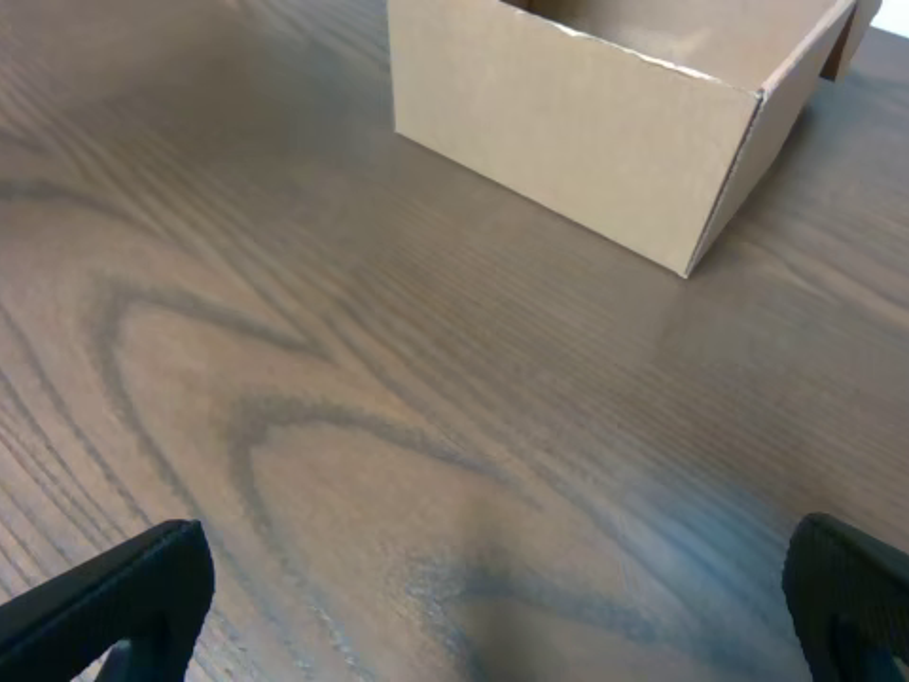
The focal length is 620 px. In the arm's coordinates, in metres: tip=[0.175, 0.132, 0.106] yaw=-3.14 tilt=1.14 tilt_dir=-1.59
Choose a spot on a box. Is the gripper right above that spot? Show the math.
Box: pixel (616, 105)
Spot straight below the gripper: below the image
Error right in the image ≈ 0.054 m
Error up in the image ≈ 0.212 m
Image right, in the arm's axes = (cos(yaw), sin(yaw)) = (cos(-3.14), sin(-3.14)) = (-1.000, -0.002)
Image up, in the arm's axes = (-sin(yaw), cos(yaw)) = (0.002, -1.000)
Move = error right · image right + error up · image up = 0.054 · (-1.000, -0.002) + 0.212 · (0.002, -1.000) = (-0.054, -0.212) m
Goal = tip + move = (0.175, 0.132) + (-0.054, -0.212) = (0.121, -0.080) m
Length of the move = √((-0.054)² + (-0.212)²) = 0.219 m
Lined up (within 0.02 m)? 0.219 ≥ 0.02, so no
